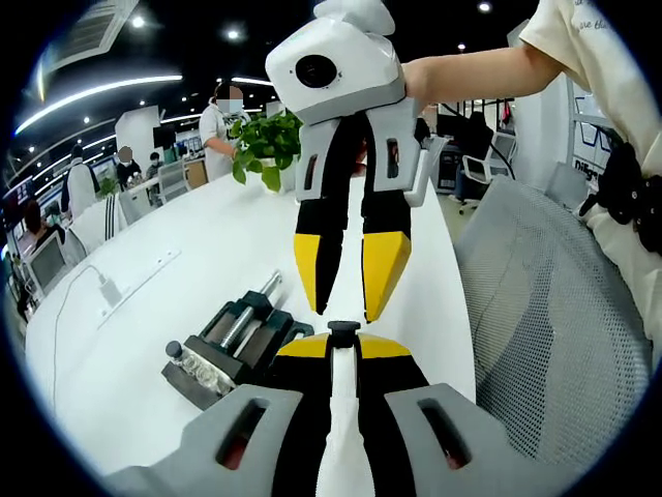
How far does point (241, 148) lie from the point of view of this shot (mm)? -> 653 millimeters
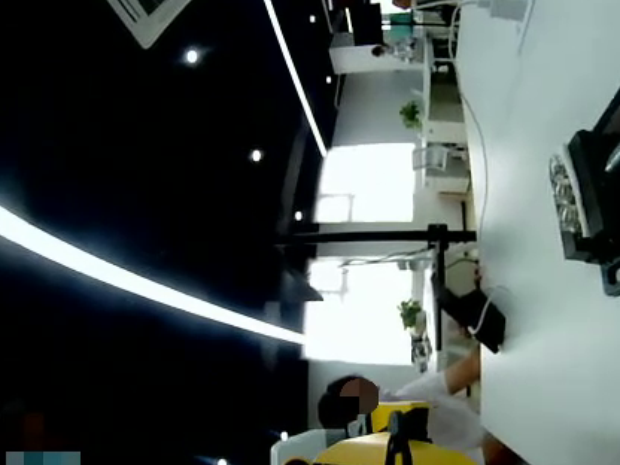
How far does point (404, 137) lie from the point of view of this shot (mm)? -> 4927 millimeters
